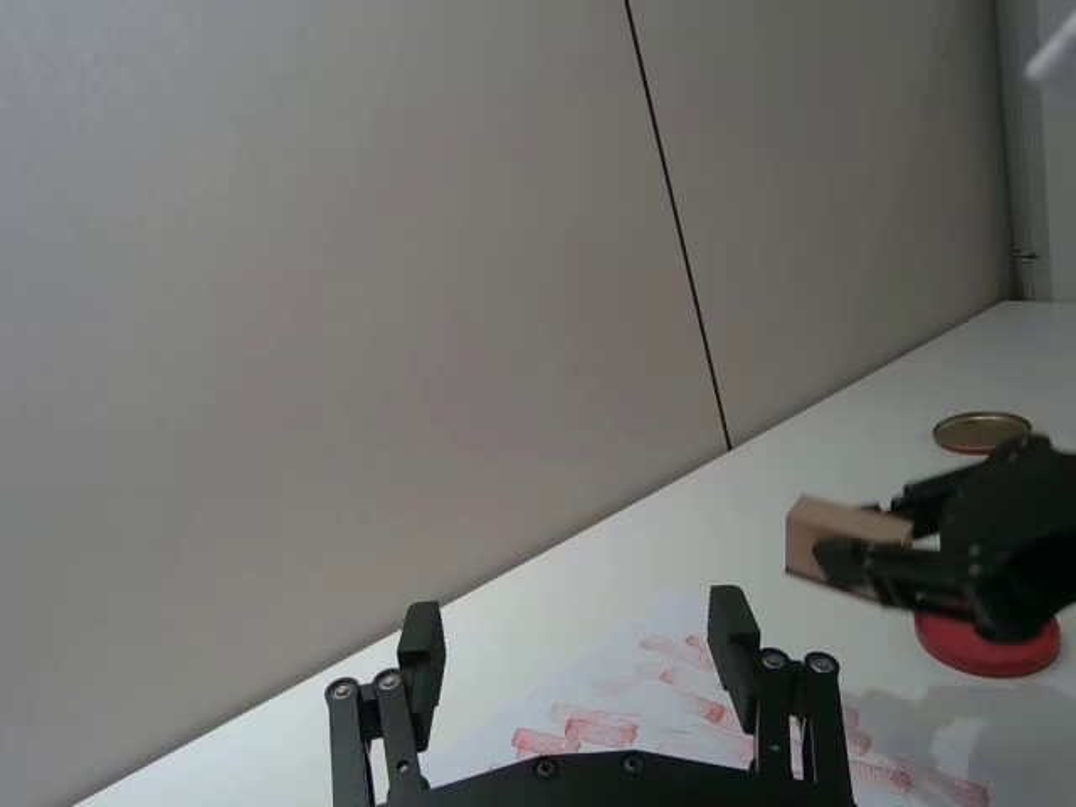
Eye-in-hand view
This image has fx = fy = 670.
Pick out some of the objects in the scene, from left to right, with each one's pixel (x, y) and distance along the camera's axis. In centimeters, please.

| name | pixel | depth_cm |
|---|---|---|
| white paper sheet | [654, 685] | 35.6 |
| red ink pad | [952, 643] | 33.6 |
| gold jar lid | [965, 432] | 54.1 |

